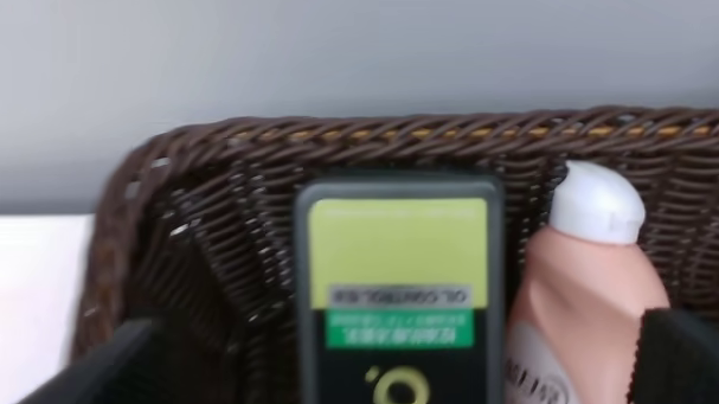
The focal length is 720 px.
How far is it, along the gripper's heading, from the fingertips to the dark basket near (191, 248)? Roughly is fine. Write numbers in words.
twelve centimetres
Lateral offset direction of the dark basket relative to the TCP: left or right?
left
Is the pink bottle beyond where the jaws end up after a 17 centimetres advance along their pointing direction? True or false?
false
